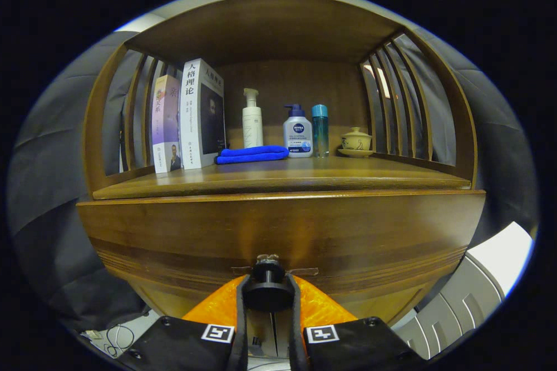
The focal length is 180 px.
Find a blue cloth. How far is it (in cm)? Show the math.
Location: (267, 153)
Endpoints: (215, 157), (288, 151)
Apparent size = sqrt((288 - 215)^2 + (157 - 151)^2) = 73 px
Real size ≈ 13.8 cm
Depth = focal length * real size / apparent size = 180 * 13.8 / 73 = 34.0 cm
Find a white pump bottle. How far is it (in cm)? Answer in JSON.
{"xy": [250, 112], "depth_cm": 34.6}
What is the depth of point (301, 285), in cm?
12.5
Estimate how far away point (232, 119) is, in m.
0.437
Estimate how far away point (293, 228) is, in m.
0.146
